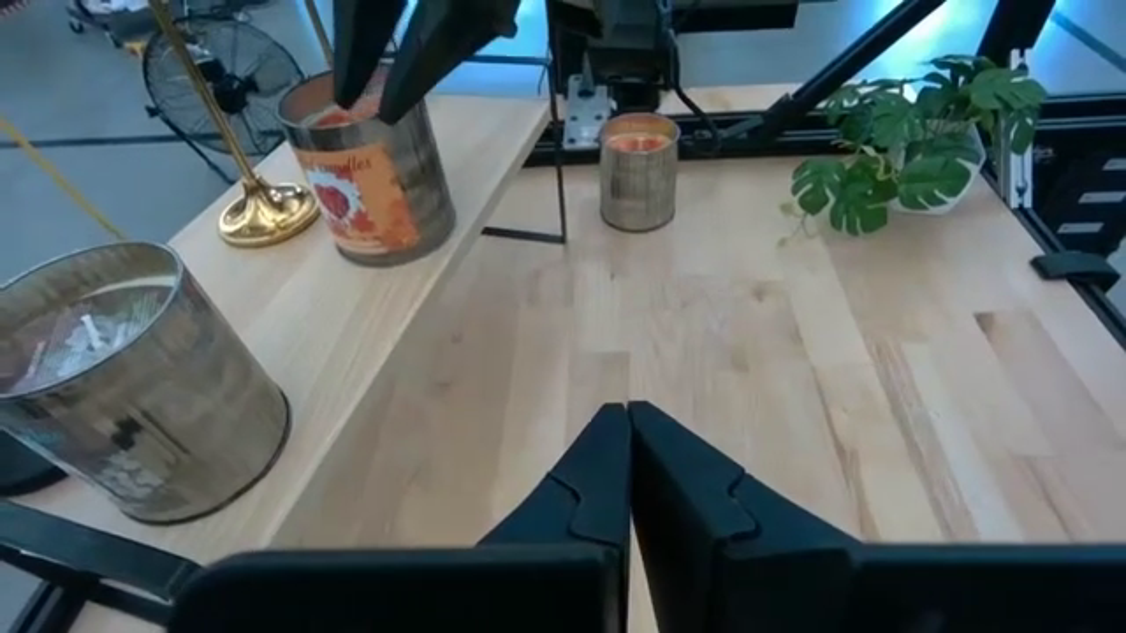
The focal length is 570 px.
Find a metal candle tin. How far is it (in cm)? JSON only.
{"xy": [143, 401], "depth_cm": 19.4}
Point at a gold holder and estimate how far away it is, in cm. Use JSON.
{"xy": [275, 211], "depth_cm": 36.8}
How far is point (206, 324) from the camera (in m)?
0.214
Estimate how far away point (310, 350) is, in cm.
29.9
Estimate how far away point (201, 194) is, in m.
2.365
